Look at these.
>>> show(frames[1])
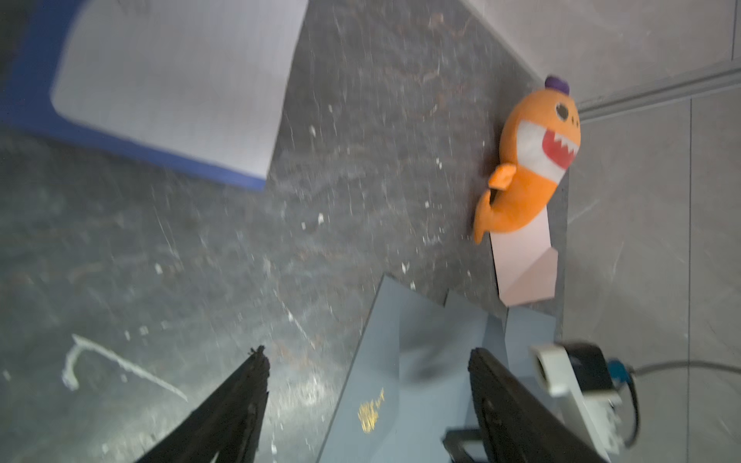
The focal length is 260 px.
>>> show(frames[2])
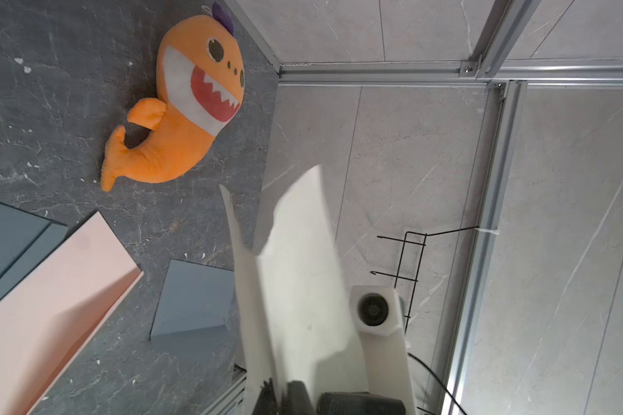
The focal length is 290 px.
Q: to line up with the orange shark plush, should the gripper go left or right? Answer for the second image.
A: Left
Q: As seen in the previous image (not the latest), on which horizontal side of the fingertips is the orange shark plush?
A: Right
